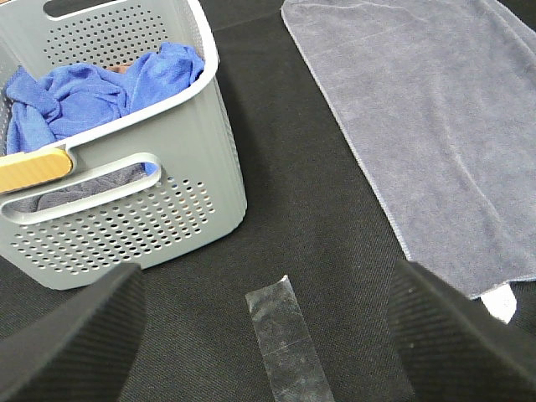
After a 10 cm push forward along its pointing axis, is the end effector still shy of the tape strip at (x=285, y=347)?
Yes
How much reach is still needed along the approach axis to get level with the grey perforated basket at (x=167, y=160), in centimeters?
Something like 21 cm.
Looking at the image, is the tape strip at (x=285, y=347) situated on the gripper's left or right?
That's right.
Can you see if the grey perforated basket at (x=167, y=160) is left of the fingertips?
Yes
